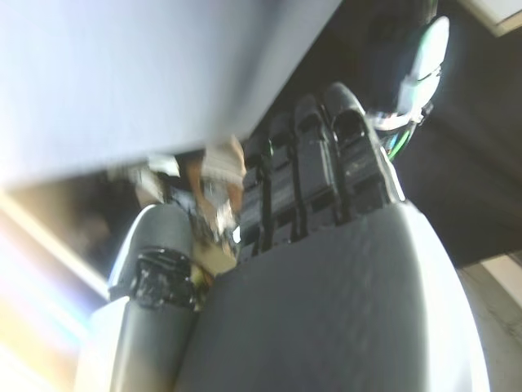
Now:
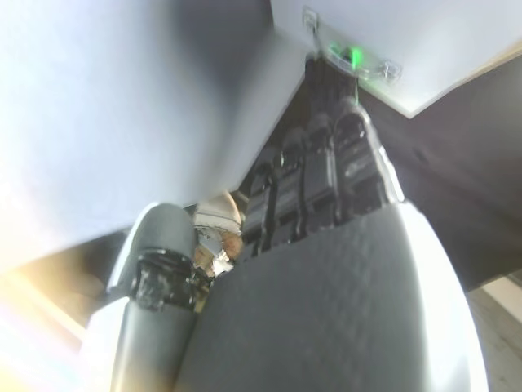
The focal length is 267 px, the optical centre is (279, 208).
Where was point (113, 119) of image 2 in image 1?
[112, 14]
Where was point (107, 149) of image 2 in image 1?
[104, 54]
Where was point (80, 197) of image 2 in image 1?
[73, 113]
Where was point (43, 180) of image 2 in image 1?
[26, 83]
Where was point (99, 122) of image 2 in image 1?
[95, 14]
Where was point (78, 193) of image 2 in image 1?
[71, 108]
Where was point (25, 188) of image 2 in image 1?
[4, 89]
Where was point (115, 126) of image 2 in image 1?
[114, 24]
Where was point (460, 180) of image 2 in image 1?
[488, 147]
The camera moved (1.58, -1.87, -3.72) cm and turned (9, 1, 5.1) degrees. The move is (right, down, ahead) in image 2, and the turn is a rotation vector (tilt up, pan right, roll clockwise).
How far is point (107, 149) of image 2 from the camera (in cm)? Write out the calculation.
In image 1: (104, 54)
Lens distortion: small
Corrected for the turn = (104, 54) rotated by (-9, -1, -5.1) degrees = (99, 119)
Disparity in y = 119 − 149 = -30 px
Pixels from centre = 119 − 208 = -89 px
Depth = (focal length × move down − pixels from centre × move ahead) ÷ disparity = (267 × (-1.87) − (-89) × (-3.72)) ÷ (-30) = (-499.29 − 331.08) ÷ (-30) = -830.37 ÷ (-30) = 27.7 cm
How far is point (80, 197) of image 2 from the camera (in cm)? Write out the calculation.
In image 1: (73, 113)
Lens distortion: small
Corrected for the turn = (73, 113) rotated by (-9, -1, -5.1) degrees = (68, 175)
Disparity in y = 175 − 197 = -22 px
Pixels from centre = 175 − 208 = -33 px
Depth = (focal length × move down − pixels from centre × move ahead) ÷ disparity = (267 × (-1.87) − (-33) × (-3.72)) ÷ (-22) = (-499.29 − 122.76) ÷ (-22) = -622.05 ÷ (-22) = 28.3 cm
